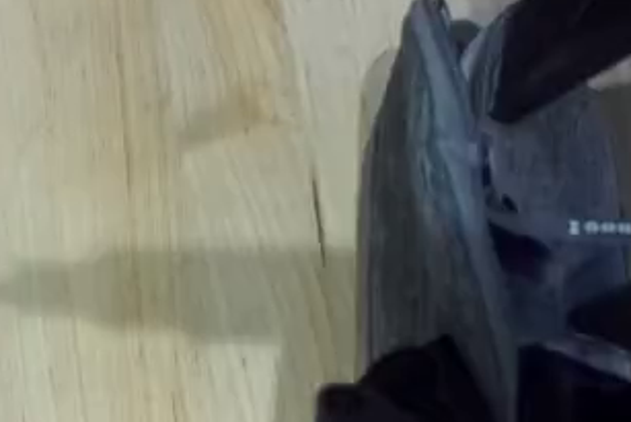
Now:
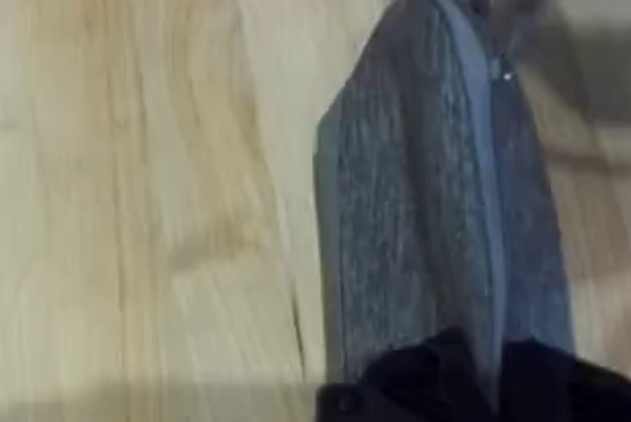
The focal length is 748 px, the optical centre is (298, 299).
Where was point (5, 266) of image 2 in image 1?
[2, 139]
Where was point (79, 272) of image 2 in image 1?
[82, 147]
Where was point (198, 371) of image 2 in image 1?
[212, 256]
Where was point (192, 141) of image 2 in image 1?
out of view
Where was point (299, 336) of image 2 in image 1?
[320, 219]
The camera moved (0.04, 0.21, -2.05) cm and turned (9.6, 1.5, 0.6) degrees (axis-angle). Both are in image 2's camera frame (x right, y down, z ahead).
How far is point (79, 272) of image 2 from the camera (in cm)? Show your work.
Same point in image 1: (82, 147)
Lens distortion: small
Corrected for the turn = (82, 147) rotated by (-9.6, -1.5, -0.6) degrees = (64, 276)
Disparity in x = 64 − 79 = -15 px
Pixels from centre = 64 − 298 = -234 px
Depth = (focal length × move right − pixels from centre × move ahead) ÷ disparity = (748 × 0.04 − (-234) × (-2.05)) ÷ (-15) = (29.92 − 479.7) ÷ (-15) = -449.78 ÷ (-15) = 30.0 cm
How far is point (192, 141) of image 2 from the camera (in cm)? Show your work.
Same point in image 1: out of view, so can't triangulate
Depth ≈ 30.8 cm
